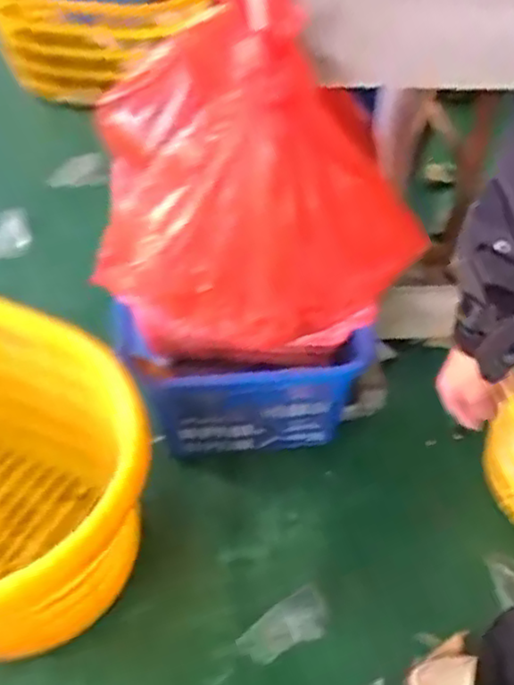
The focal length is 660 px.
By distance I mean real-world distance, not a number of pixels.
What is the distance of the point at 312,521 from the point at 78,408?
46.4cm

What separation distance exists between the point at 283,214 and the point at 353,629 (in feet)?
2.54

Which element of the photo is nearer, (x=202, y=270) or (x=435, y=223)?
(x=202, y=270)

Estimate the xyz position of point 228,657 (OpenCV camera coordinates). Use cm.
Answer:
(-4.6, 50.7, 100.4)

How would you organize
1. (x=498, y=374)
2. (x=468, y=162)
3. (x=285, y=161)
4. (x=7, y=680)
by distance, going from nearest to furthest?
(x=498, y=374)
(x=285, y=161)
(x=7, y=680)
(x=468, y=162)

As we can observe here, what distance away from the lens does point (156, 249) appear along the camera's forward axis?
79.0 centimetres

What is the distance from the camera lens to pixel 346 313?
899 millimetres

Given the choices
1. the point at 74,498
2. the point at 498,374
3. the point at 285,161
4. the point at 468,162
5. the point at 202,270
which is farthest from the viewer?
the point at 468,162

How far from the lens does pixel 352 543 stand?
121.4cm

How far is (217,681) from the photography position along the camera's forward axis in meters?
0.96

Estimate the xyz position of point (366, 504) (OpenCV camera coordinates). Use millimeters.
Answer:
(215, 320, 1249)

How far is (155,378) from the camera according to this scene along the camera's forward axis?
3.322ft

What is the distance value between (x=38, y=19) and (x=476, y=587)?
189.2 cm

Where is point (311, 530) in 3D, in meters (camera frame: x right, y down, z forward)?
(0.105, 0.358, 1.209)

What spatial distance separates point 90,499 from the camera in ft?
3.83

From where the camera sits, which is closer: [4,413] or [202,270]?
[202,270]

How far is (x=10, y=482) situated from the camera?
1203 millimetres

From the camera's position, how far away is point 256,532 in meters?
1.19

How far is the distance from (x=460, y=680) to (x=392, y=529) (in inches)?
14.14

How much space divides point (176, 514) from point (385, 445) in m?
0.44

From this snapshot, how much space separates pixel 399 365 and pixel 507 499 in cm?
38.2

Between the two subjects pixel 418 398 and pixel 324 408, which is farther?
pixel 418 398

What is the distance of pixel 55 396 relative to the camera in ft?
3.76
